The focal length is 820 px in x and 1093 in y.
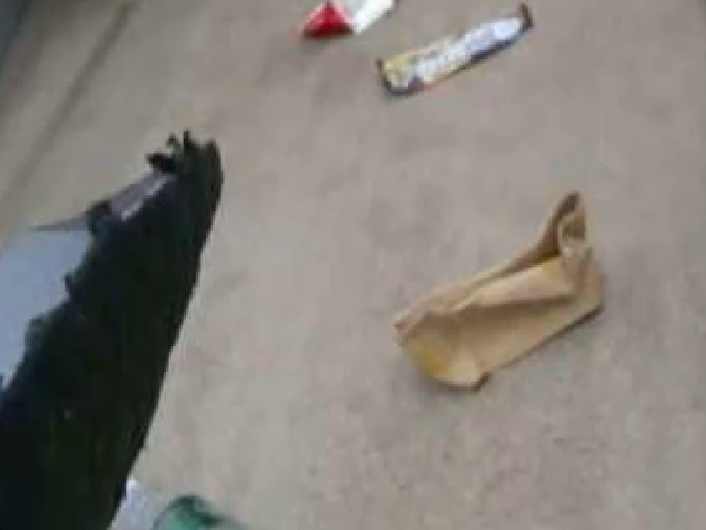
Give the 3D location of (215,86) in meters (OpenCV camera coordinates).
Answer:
(-0.196, -0.199, 1.235)

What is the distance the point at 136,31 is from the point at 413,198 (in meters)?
0.764

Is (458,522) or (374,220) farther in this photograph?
(374,220)

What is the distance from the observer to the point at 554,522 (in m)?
0.601

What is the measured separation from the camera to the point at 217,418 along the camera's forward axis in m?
0.806

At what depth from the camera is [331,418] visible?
753 millimetres

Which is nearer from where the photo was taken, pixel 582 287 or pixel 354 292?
pixel 582 287

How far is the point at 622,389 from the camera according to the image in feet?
2.114

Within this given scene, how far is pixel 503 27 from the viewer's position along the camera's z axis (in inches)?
40.48

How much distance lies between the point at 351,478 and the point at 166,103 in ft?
2.277

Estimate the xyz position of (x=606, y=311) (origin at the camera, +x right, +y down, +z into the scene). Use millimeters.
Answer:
(224, 31, 700)

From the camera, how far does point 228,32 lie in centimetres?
133.3

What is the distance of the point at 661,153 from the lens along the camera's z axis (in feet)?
2.601

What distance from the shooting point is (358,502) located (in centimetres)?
68.5

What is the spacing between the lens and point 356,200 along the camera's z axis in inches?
36.99

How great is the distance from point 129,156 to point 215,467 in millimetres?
525

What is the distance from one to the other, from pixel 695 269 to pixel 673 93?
21.3 centimetres

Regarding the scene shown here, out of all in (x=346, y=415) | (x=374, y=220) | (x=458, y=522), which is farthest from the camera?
(x=374, y=220)

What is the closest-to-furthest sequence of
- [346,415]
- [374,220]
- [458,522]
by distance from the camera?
[458,522], [346,415], [374,220]

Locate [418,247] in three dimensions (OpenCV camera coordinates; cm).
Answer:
(7.0, -1.4, 84.6)

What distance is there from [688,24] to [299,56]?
1.827ft

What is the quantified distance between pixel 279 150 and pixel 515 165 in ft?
1.092
